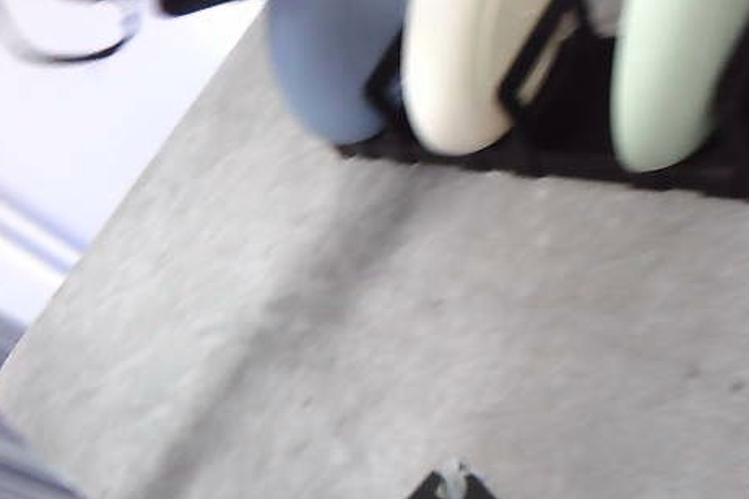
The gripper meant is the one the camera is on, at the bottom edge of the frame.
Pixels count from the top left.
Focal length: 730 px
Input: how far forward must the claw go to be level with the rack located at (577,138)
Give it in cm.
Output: 40
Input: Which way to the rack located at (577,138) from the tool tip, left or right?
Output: right
